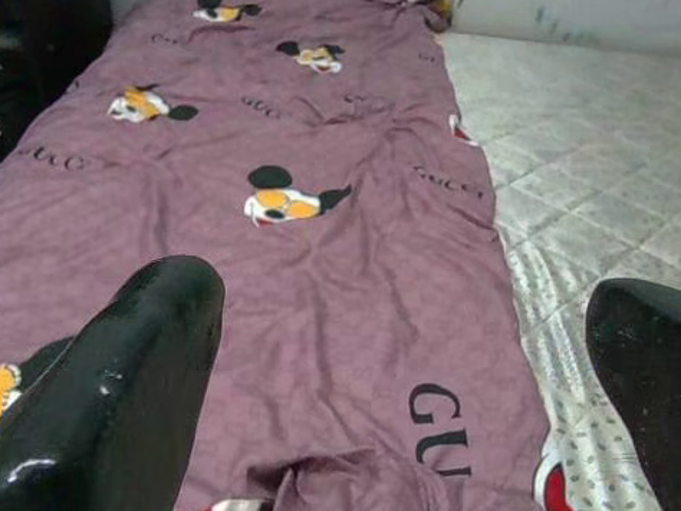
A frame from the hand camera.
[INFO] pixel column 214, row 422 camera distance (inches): 18.0
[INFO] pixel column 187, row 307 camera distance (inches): 3.4
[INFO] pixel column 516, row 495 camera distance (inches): 16.7
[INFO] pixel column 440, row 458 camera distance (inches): 17.5
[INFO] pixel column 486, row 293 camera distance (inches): 22.7
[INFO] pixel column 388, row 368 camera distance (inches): 20.1
